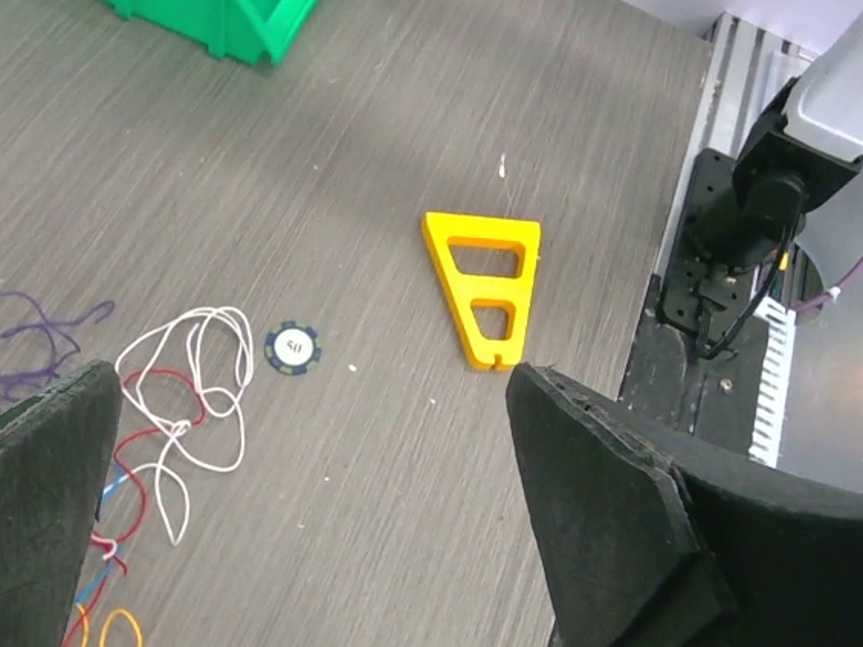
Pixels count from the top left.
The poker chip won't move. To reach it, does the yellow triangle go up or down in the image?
down
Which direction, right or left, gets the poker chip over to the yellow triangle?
right
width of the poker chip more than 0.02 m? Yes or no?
yes
